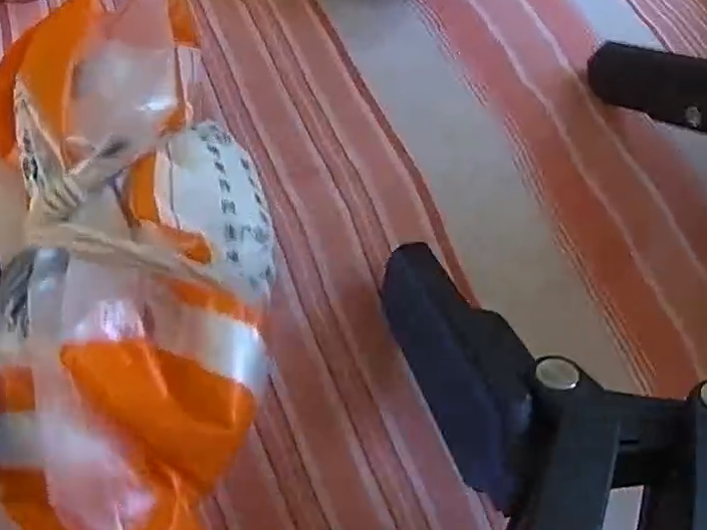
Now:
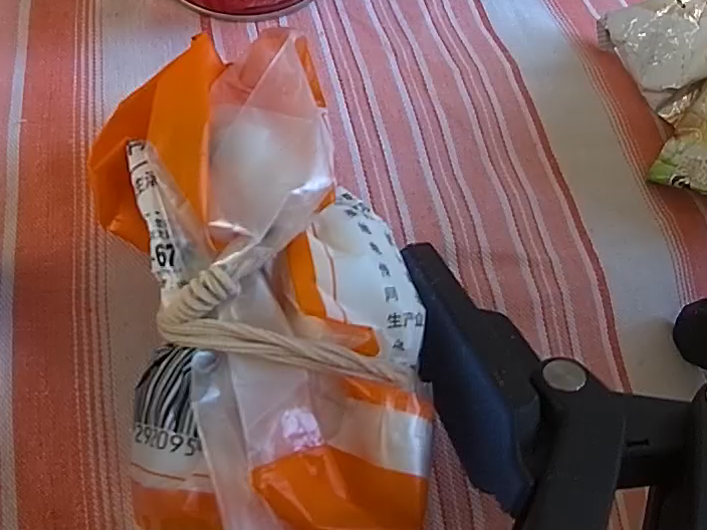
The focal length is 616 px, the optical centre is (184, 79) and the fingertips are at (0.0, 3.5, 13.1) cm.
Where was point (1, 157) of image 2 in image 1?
out of view
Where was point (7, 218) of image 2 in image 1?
out of view
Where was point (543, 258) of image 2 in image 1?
[347, 167]
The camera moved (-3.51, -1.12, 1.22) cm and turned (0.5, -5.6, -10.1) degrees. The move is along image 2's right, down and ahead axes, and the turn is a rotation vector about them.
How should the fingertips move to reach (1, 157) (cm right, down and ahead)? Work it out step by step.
In image 1: out of view, so can't triangulate
Depth by eye ≈ 13.3 cm
Right of the camera = (x - centre x) * depth / focal length = (1 - 184) * 13.3 / 616 = -4.0 cm
Down from the camera = (y - centre y) * depth / focal length = (157 - 79) * 13.3 / 616 = 1.7 cm
From the fingertips = (right, down, depth) - fingertips = (-4.0, 1.7, 13.3) - (0.0, 3.5, 13.1) = (-4.0, -1.8, 0.2) cm
Would the fingertips close on that exact spot? maybe
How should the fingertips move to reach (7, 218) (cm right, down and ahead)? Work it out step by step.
In image 1: out of view, so can't triangulate
Depth by eye ≈ 12.4 cm
Right of the camera ≈ -3.7 cm
Down from the camera ≈ 2.9 cm
From the fingertips = (right, down, depth) - fingertips = (-3.7, 2.9, 12.4) - (0.0, 3.5, 13.1) = (-3.7, -0.6, -0.7) cm
Would the fingertips close on that exact spot? maybe
